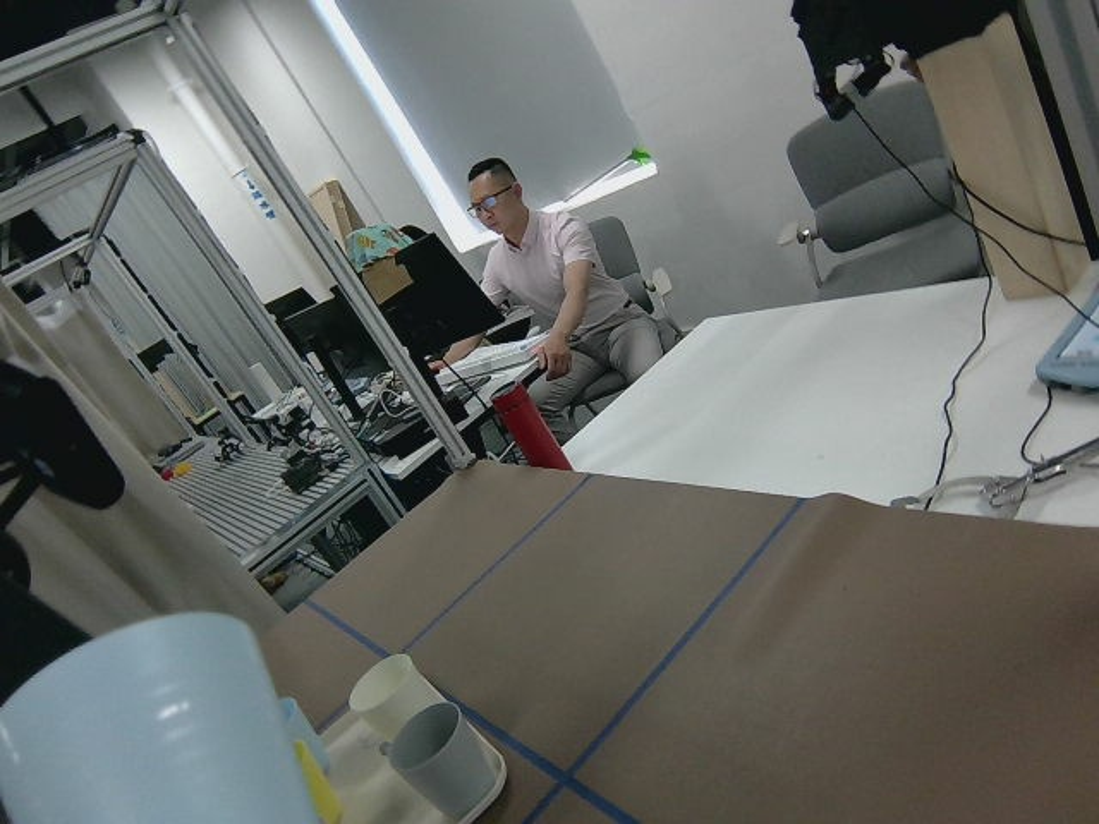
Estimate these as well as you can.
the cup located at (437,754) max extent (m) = 0.10
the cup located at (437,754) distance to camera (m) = 0.69
